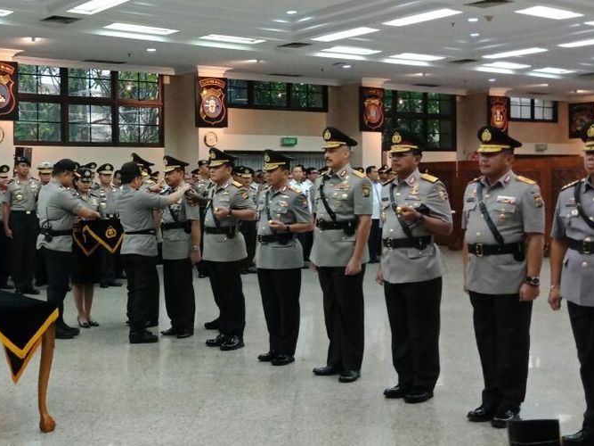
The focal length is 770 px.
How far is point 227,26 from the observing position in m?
12.5

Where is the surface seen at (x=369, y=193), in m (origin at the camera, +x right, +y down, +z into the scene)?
(0.47, -0.20, 5.03)

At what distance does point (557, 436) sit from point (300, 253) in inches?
108

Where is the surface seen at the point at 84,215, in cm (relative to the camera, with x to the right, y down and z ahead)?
(-183, -7, 663)

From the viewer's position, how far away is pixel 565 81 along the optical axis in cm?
1968

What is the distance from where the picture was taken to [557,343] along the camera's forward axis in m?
6.18

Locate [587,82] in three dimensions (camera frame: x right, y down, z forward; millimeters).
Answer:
(7481, -3614, 19824)

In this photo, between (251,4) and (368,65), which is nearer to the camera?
(251,4)

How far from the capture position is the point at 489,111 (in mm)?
21013

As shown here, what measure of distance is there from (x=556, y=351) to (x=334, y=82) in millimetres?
13715

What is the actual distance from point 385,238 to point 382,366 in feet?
4.18

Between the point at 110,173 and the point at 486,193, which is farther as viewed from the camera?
the point at 110,173

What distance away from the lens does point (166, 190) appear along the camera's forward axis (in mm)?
6895

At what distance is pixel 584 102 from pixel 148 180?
19021 mm

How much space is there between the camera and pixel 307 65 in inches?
643

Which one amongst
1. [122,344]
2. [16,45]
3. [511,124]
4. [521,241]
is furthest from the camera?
[511,124]

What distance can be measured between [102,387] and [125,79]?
40.6ft

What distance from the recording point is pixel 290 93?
18.6 m

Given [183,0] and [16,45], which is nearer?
[183,0]

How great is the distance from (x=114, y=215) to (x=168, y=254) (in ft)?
10.6

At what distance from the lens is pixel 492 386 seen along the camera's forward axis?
13.7 feet

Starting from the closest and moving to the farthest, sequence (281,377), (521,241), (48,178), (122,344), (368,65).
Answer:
(521,241) < (281,377) < (122,344) < (48,178) < (368,65)

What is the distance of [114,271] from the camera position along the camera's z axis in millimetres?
10470
